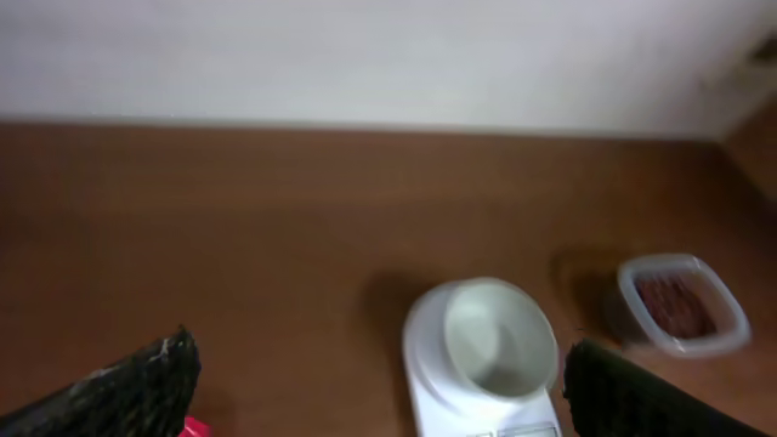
How much further along its pointing direction must the tool tip go to reach the level of the white scale at (454, 412)?
(a) 0.407 m
(b) 0.200 m
(c) 0.285 m
b
Check: the white scale at (454, 412) lies to the left of the end effector?
(a) No
(b) Yes
a
In image space from the wrist cam, does the gripper go up or down toward the white scale at (454, 412)?
(a) down
(b) up
a
